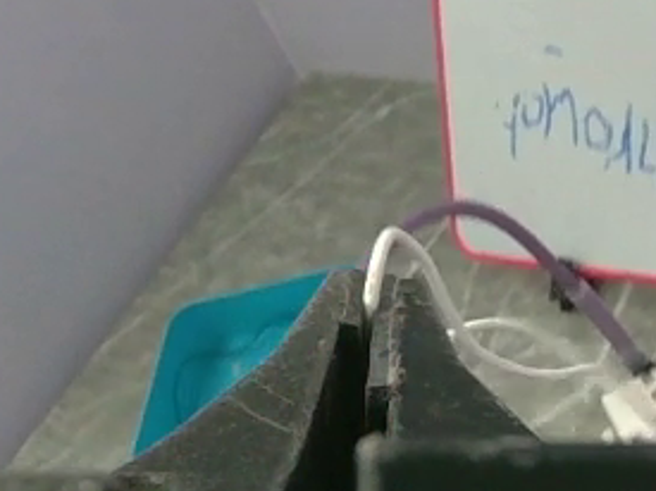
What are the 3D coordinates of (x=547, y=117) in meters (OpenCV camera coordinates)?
(0.155, -0.090, 0.712)

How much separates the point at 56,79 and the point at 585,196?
48.9 cm

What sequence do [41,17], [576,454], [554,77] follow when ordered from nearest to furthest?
1. [576,454]
2. [554,77]
3. [41,17]

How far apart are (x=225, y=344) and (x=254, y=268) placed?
0.089 metres

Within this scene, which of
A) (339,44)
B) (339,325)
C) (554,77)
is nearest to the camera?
(339,325)

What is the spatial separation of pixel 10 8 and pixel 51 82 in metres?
0.074

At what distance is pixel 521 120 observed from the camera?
0.728 metres

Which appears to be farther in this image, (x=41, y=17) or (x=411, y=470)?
(x=41, y=17)

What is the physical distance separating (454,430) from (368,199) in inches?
33.18

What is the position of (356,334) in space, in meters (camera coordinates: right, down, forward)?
(0.003, 0.010, 0.118)

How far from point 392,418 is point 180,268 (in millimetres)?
922

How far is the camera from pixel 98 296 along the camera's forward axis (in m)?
1.000

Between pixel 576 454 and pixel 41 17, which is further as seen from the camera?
pixel 41 17

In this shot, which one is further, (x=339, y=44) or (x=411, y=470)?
(x=339, y=44)

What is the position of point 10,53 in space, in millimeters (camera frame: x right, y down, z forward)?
(-268, -165, 899)

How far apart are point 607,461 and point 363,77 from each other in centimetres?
103.7

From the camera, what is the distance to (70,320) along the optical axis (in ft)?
3.230

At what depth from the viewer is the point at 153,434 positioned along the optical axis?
2.659 feet

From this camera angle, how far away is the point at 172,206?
1.046 metres

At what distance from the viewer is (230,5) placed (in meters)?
1.054

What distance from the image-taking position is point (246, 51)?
1.077m

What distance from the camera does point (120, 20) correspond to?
3.168ft

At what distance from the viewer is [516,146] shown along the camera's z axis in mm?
736
